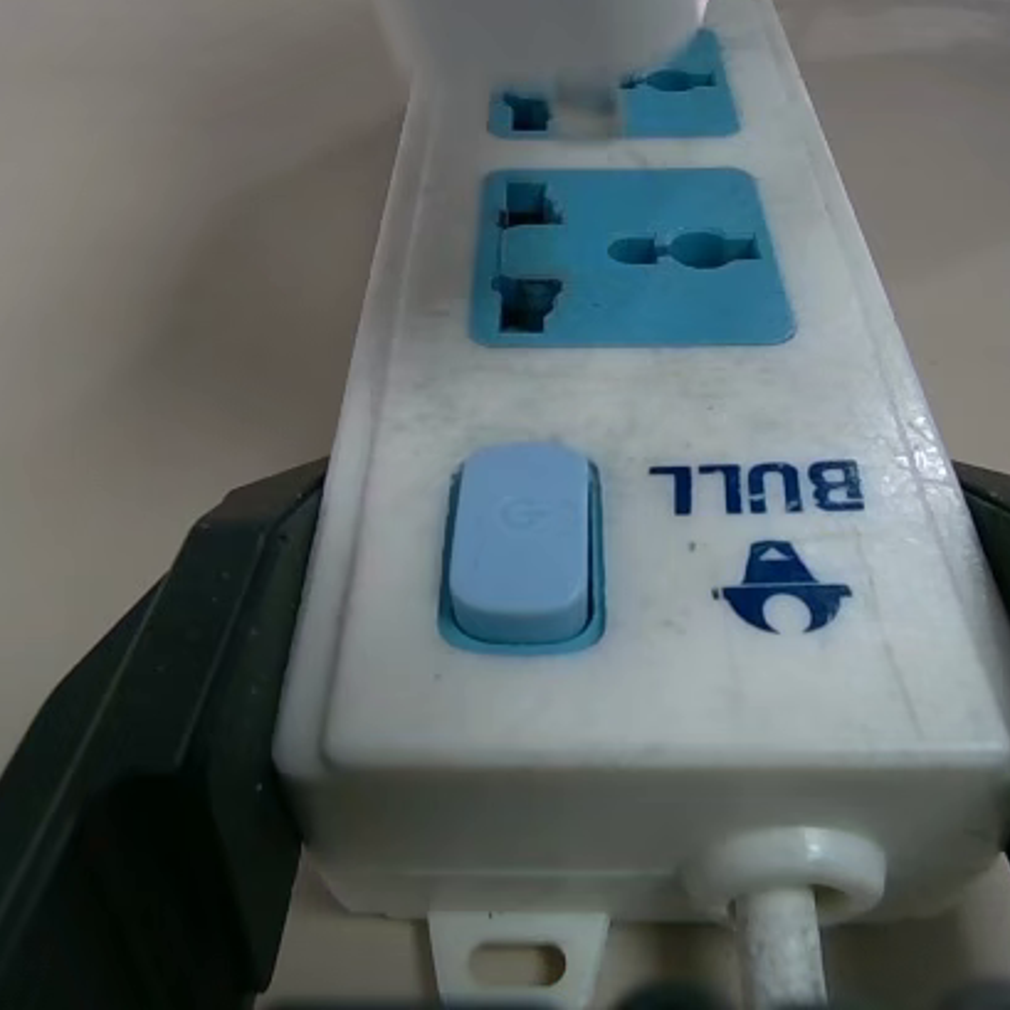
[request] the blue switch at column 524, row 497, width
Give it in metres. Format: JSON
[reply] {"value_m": 0.012}
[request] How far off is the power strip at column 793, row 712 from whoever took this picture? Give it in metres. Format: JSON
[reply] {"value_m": 0.071}
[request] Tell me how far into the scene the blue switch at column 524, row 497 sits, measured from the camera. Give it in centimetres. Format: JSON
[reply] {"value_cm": 8.1}
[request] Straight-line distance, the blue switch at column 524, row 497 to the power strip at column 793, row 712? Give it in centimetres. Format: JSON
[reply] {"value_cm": 2.7}
